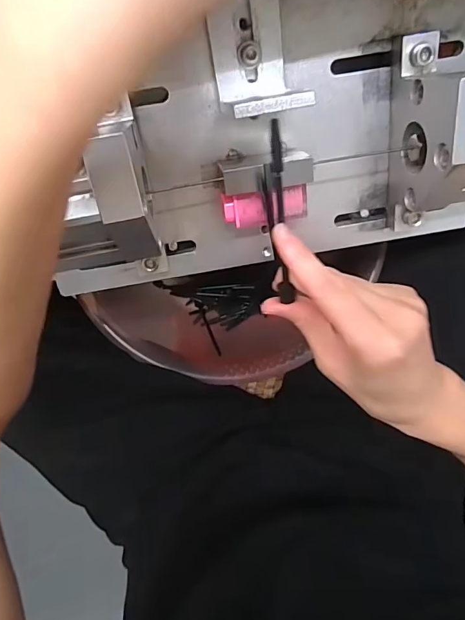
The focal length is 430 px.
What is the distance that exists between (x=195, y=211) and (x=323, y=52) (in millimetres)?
113

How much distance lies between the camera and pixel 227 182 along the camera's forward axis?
0.24 m

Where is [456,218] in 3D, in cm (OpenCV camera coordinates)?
(15.1, -6.2, 29.2)

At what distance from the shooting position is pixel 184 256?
278 mm

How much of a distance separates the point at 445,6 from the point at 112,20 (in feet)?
0.74

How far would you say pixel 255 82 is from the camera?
232 millimetres

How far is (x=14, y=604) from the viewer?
201 millimetres

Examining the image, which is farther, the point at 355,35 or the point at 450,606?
the point at 450,606

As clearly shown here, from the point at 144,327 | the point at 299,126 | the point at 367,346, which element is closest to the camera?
the point at 367,346

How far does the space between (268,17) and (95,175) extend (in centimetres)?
12.4

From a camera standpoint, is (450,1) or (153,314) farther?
(153,314)

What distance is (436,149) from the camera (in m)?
0.21

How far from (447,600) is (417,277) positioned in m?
0.31

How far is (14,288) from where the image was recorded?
0.466 ft

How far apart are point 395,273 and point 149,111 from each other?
0.36m

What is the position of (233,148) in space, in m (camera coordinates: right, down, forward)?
(0.001, -0.096, 0.254)

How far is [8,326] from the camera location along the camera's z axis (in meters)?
0.16

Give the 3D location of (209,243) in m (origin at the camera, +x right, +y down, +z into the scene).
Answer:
(-0.015, -0.043, 0.279)

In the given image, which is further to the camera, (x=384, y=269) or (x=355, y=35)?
(x=384, y=269)

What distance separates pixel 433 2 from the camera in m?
0.23

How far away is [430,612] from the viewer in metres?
0.27

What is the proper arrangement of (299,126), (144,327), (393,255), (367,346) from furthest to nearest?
(144,327) > (393,255) > (299,126) > (367,346)

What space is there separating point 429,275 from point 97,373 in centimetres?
39.5
